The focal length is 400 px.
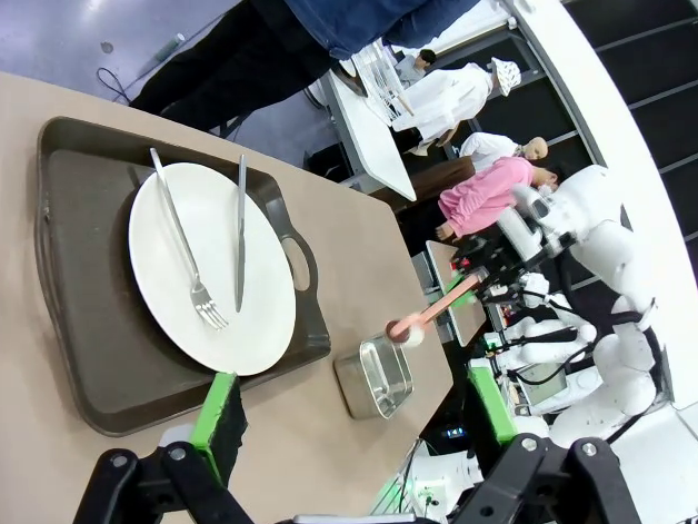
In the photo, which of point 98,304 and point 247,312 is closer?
point 98,304

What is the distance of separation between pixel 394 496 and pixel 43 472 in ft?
2.877

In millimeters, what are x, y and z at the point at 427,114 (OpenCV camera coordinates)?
(496, -937, 2414)

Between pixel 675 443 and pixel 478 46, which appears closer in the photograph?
pixel 675 443

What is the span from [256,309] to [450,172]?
8.187 feet

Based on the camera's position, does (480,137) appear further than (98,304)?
Yes

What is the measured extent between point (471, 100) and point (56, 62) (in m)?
2.384

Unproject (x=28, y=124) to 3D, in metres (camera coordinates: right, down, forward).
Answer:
(-0.302, -0.132, 0.279)

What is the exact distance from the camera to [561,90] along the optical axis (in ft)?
12.999

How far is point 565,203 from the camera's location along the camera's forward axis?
562 millimetres

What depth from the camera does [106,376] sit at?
28.3 cm

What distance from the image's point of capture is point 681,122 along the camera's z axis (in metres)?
3.279

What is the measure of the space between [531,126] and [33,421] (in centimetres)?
500.2

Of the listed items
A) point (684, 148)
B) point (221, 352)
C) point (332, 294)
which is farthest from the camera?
point (684, 148)

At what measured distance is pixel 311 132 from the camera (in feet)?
10.475

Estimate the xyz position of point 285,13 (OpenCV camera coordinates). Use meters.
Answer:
(-0.163, -0.638, 0.896)

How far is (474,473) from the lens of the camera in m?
0.931

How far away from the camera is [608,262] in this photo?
1.772 feet

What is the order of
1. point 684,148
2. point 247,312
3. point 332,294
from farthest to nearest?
1. point 684,148
2. point 332,294
3. point 247,312

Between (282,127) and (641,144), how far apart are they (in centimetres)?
384.1

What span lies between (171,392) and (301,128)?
9.708ft

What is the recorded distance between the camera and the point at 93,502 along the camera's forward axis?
0.070 m

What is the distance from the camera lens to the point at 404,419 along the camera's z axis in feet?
2.502
